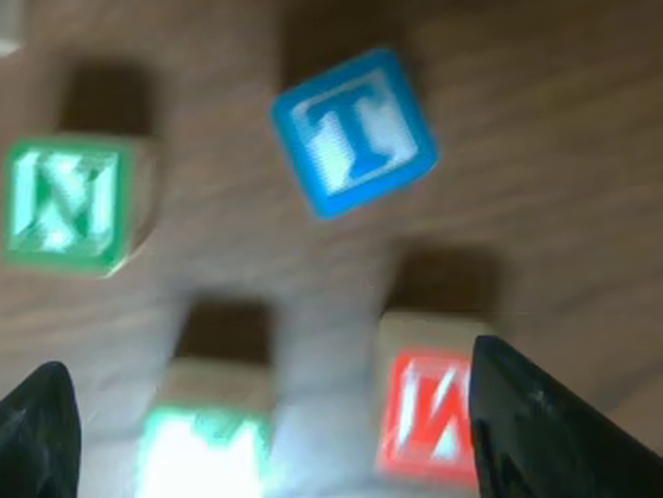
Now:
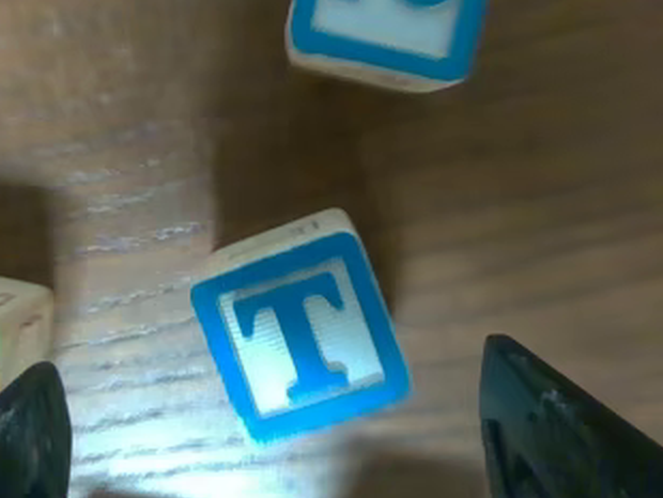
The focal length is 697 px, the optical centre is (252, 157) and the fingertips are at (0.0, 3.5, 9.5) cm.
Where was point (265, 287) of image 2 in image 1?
[328, 94]
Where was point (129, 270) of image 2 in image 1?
[213, 122]
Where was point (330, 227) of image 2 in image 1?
[372, 51]
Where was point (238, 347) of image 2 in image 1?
[311, 144]
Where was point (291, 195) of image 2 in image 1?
[334, 50]
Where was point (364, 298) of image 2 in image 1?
[400, 94]
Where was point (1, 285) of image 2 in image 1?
[119, 136]
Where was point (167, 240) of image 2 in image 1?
[241, 96]
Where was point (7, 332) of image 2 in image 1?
[136, 157]
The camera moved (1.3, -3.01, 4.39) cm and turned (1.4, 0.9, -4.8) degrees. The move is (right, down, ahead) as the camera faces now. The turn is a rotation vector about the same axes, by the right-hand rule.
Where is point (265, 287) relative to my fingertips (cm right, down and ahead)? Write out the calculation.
Match in image 1: (328, 94)
Lens distortion: small
Without the rotation = (328, 94) rotated by (-1.4, -0.9, 4.8) degrees = (321, 117)
Parallax in y = 117 - 287 = -170 px
Pixels from centre = 117 - 157 = -40 px
Depth = (focal length * move down - pixels from centre * move ahead) / parallax = (697 * (-3.01) - (-40) * 4.39) / (-170) = (-2097.97 - (-175.6)) / (-170) = -1922.37 / (-170) = 11.3 cm
Right of the camera = (x - centre x) * depth / focal length = (265 - 252) * 11.3 / 697 = 0.2 cm
Down from the camera = (y - centre y) * depth / focal length = (287 - 157) * 11.3 / 697 = 2.1 cm
From the fingertips = (right, down, depth) - fingertips = (0.2, 2.1, 11.3) - (0.0, 3.5, 9.5) = (0.2, -1.4, 1.8) cm
Between the fingers? no
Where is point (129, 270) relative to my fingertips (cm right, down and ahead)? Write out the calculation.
Match in image 1: (213, 122)
Lens distortion: small
Without the rotation = (213, 122) rotated by (-1.4, -0.9, 4.8) degrees = (204, 135)
Parallax in y = 135 - 270 = -135 px
Pixels from centre = 135 - 157 = -22 px
Depth = (focal length * move down - pixels from centre * move ahead) / parallax = (697 * (-3.01) - (-22) * 4.39) / (-135) = (-2097.97 - (-96.58)) / (-135) = -2001.39 / (-135) = 14.8 cm
Right of the camera = (x - centre x) * depth / focal length = (129 - 252) * 14.8 / 697 = -2.6 cm
Down from the camera = (y - centre y) * depth / focal length = (270 - 157) * 14.8 / 697 = 2.4 cm
From the fingertips = (right, down, depth) - fingertips = (-2.6, 2.4, 14.8) - (0.0, 3.5, 9.5) = (-2.6, -1.1, 5.3) cm
Between the fingers? no
